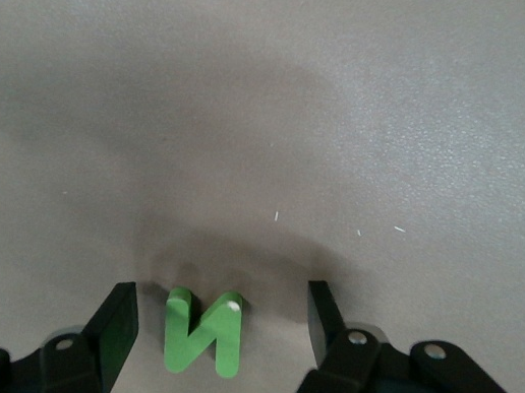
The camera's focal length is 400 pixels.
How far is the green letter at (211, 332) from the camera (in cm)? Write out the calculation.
Real span ≈ 2.9 cm
Edge pixels: (165, 330), (240, 334)
Apparent span = √((240 - 165)² + (334 - 330)²) = 75 px
Depth = focal length × real span / apparent span = 400 × 2.9 / 75 = 15.5 cm
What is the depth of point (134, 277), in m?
0.158
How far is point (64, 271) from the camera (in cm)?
15.9
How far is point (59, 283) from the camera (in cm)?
16.0
